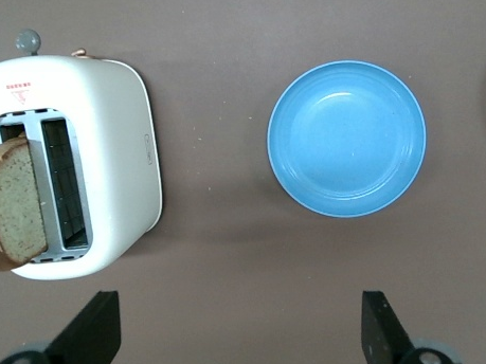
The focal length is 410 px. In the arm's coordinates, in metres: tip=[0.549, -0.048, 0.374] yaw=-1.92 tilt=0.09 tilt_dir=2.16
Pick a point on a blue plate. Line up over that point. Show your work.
Blue plate: at (345, 134)
Where the gripper would land: (274, 148)
Error right in the picture ≈ 0.092 m
Error up in the picture ≈ 0.013 m
Picture right, in the arm's axes = (cos(yaw), sin(yaw)) = (cos(-1.92), sin(-1.92)) = (-0.342, -0.940)
Picture up, in the arm's axes = (-sin(yaw), cos(yaw)) = (0.940, -0.342)
Move = error right * picture right + error up * picture up = 0.092 * (-0.342, -0.940) + 0.013 * (0.940, -0.342) = (-0.019, -0.091) m
Goal = tip + move = (0.549, -0.048) + (-0.019, -0.091) = (0.530, -0.139) m
Distance to move = sqrt((-0.019)^2 + (-0.091)^2) = 0.093 m
Lined up to begin with (within 0.02 m)? 0.093 >= 0.02, so no
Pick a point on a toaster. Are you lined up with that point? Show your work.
Toaster: at (79, 107)
Where the gripper would land: (274, 148)
Error right in the picture ≈ -0.177 m
Error up in the picture ≈ 0.065 m
Picture right, in the arm's axes = (cos(yaw), sin(yaw)) = (cos(-1.92), sin(-1.92)) = (-0.342, -0.940)
Picture up, in the arm's axes = (-sin(yaw), cos(yaw)) = (0.940, -0.342)
Move = error right * picture right + error up * picture up = -0.177 * (-0.342, -0.940) + 0.065 * (0.940, -0.342) = (0.122, 0.144) m
Goal = tip + move = (0.549, -0.048) + (0.122, 0.144) = (0.671, 0.096) m
Distance to move = sqrt(0.122^2 + 0.144^2) = 0.189 m
Lined up (within 0.02 m)? 0.189 >= 0.02, so no
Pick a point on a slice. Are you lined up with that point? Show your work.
Slice: at (0, 195)
Where the gripper would land: (274, 148)
Error right in the picture ≈ -0.223 m
Error up in the picture ≈ -0.004 m
Picture right, in the arm's axes = (cos(yaw), sin(yaw)) = (cos(-1.92), sin(-1.92)) = (-0.342, -0.940)
Picture up, in the arm's axes = (-sin(yaw), cos(yaw)) = (0.940, -0.342)
Move = error right * picture right + error up * picture up = -0.223 * (-0.342, -0.940) + (-0.004) * (0.940, -0.342) = (0.073, 0.211) m
Goal = tip + move = (0.549, -0.048) + (0.073, 0.211) = (0.622, 0.163) m
Distance to move = sqrt(0.073^2 + 0.211^2) = 0.223 m
Lined up (within 0.02 m)? 0.223 >= 0.02, so no
